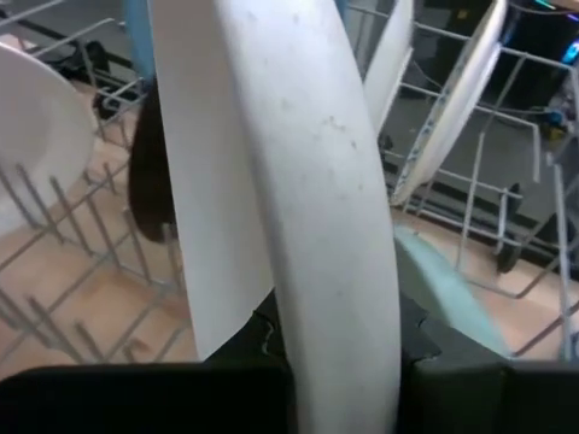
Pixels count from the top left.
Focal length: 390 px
camera to the point at [58, 261] distance pls
Give it in mm. Return JSON.
Answer: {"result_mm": 391}
Check the photo: how much farther is the point at [85, 183] than the point at [218, 165] in mm? Return JSON.
Answer: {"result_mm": 292}
Which one is more in the foreground, the point at [109, 187] or the point at [151, 304]? Return JSON.
Answer: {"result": "point at [151, 304]"}
